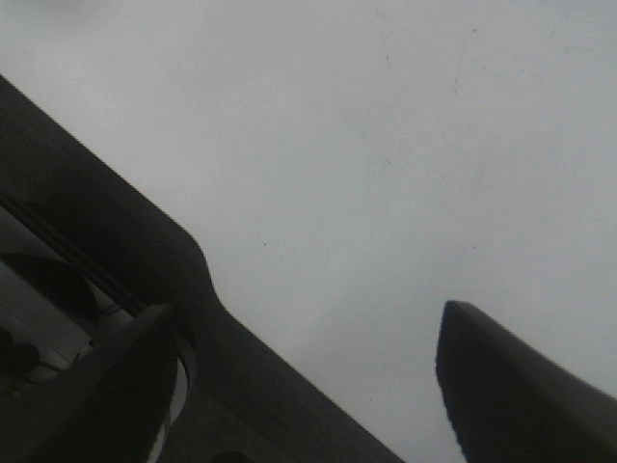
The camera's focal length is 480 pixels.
What distance separates the point at (392, 319) from the point at (344, 311)? Give it in cm.
3.7 cm
ok so the point at (257, 393) and the point at (96, 409), which one is further away from the camera in this shot
the point at (257, 393)
How far off is the point at (357, 17) from whoever took this picture? Give it in cm.
38.7 cm
Can you tell if the point at (344, 311) is closer to the camera than the point at (106, 192)? Return a boolean.
true
what depth is the point at (230, 219) at
Give it in cm.
35.8 cm
What's the camera depth reading for the point at (392, 319)? Give it in cm.
36.0 cm
